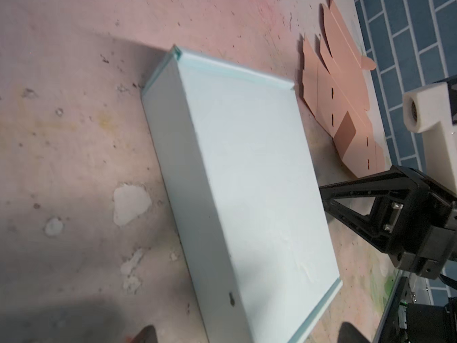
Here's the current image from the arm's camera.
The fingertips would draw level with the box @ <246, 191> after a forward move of 4.9 cm.
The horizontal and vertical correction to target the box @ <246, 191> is 0.2 cm to the right and 3.8 cm up.
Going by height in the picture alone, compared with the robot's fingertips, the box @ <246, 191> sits higher.
